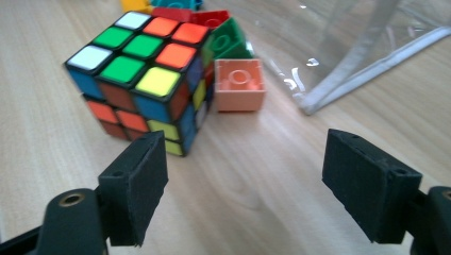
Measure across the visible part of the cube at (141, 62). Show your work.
Actual span ≈ 7.4 cm
Edge pixels: (121, 137), (155, 16)
Span in the image = √((155 − 121)² + (137 − 16)²) = 126 px
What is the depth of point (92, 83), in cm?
11.0
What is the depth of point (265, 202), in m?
0.132
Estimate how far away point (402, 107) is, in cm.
17.4
